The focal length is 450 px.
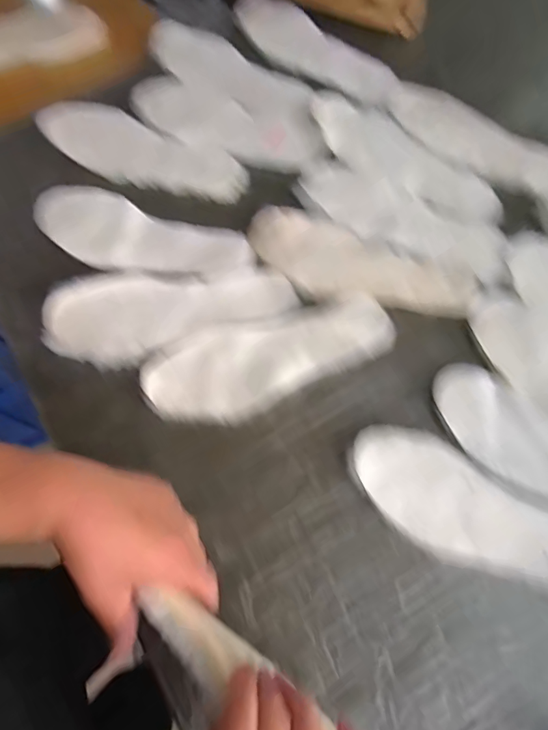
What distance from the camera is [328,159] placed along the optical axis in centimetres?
55.9

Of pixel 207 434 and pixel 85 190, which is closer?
pixel 207 434

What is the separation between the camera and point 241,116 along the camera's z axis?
0.589 meters

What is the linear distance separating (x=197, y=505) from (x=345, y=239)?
0.330 metres

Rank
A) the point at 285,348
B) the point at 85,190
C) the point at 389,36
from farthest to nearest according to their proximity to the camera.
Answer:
1. the point at 389,36
2. the point at 85,190
3. the point at 285,348

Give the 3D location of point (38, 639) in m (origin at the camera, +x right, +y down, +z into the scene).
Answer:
(-0.262, 0.306, 0.500)

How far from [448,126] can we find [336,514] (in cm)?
49.8

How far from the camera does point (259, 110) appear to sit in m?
0.584

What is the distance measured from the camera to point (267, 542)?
1.371ft

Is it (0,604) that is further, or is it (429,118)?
(429,118)

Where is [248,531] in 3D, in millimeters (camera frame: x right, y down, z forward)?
(-23, 156, 419)

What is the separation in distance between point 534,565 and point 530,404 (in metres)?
0.150

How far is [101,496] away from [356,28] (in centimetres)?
69.7

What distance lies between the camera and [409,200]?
0.541 metres

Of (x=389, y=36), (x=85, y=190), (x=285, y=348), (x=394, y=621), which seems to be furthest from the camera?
(x=389, y=36)

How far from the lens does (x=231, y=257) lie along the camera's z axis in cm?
51.4

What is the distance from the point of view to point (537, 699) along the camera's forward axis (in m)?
0.369

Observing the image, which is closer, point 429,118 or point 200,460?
point 200,460

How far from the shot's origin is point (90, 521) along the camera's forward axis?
29.9cm

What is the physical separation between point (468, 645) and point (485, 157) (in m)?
0.536

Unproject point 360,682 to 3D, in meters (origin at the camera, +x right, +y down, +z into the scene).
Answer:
(0.073, 0.266, 0.376)

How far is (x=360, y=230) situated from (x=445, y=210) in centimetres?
10.9

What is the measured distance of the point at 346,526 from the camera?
1.381 ft
